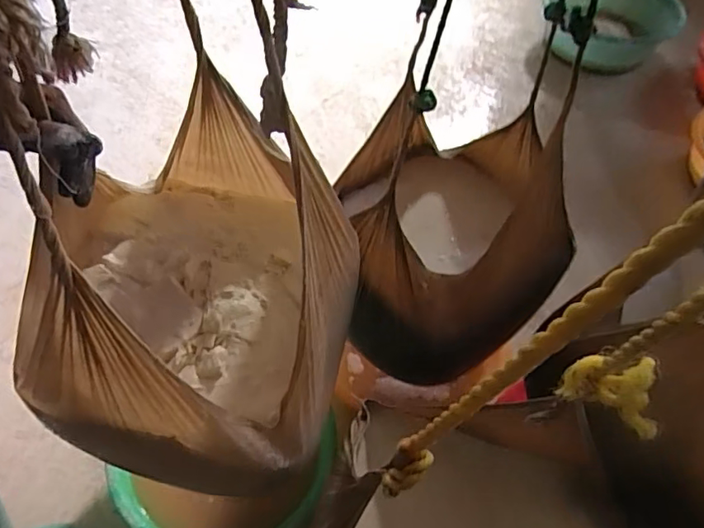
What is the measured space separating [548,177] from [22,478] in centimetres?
106.2

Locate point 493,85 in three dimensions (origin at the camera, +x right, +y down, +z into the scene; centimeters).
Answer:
(47.2, -60.2, 191.1)

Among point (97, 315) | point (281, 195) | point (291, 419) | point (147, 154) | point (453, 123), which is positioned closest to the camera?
point (97, 315)

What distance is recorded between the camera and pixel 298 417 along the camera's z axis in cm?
47.6

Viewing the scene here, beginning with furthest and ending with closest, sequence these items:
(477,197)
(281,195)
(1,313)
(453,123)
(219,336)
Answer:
(453,123) > (1,313) > (477,197) > (281,195) > (219,336)

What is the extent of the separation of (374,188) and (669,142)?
4.023 ft

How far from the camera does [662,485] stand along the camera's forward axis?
57.2 cm

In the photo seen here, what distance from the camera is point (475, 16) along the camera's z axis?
227.7cm

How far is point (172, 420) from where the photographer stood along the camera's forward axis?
45.1cm

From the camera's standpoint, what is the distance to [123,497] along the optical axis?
86.8 centimetres

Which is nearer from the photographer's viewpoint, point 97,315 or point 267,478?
point 97,315

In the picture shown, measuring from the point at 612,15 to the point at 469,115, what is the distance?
28.04 inches

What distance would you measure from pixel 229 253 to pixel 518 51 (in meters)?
1.808

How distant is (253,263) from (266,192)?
0.107 m

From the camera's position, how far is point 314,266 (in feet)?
1.557

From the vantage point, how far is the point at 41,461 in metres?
1.048

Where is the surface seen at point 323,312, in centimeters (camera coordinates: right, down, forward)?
(-2.7, 4.4, 51.0)

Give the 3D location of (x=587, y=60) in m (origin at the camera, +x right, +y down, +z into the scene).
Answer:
(0.788, -0.685, 1.931)

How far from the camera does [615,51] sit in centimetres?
192.2

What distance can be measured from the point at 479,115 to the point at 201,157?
4.463ft

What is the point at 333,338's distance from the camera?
554mm

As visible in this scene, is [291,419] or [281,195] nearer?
[291,419]
